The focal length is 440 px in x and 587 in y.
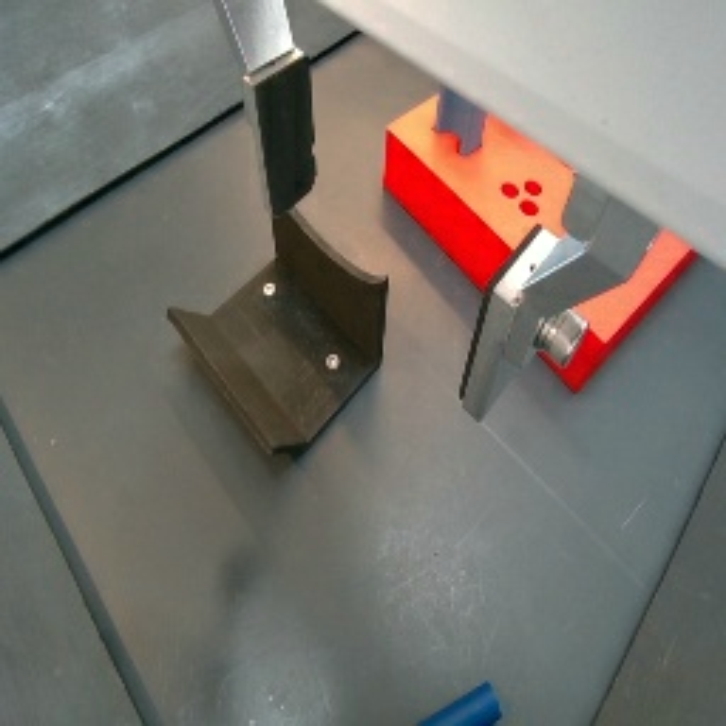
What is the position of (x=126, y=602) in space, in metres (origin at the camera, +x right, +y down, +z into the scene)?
(-0.140, 0.110, 0.268)

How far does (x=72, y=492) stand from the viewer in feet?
0.977

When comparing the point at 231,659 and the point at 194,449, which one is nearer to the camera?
the point at 231,659

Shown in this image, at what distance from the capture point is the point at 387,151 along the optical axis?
40.9cm

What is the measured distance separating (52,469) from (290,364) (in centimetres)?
17.3

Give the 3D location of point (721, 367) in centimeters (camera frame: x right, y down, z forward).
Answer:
(29.2, 0.3, 34.8)

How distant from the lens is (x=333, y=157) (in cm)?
45.5

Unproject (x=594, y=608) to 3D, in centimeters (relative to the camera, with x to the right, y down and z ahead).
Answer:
(14.8, 11.3, 27.0)

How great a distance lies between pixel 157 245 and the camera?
0.398 meters

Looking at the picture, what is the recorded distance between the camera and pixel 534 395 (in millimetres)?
335

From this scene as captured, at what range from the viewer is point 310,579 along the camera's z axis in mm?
276

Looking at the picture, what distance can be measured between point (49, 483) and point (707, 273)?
1.791 feet

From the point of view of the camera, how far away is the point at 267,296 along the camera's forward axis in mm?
362

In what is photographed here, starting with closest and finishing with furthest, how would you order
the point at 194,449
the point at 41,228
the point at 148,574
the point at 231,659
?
the point at 231,659 < the point at 148,574 < the point at 194,449 < the point at 41,228

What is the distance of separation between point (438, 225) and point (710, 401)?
0.771 ft

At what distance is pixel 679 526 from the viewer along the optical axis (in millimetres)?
293

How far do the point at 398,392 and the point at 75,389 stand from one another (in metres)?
0.244

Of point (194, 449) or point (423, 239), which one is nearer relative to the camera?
point (194, 449)

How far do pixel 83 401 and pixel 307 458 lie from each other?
0.173m

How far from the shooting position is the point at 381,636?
26.2cm

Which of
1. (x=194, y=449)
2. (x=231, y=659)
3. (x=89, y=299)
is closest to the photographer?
(x=231, y=659)

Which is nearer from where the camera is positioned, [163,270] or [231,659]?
[231,659]
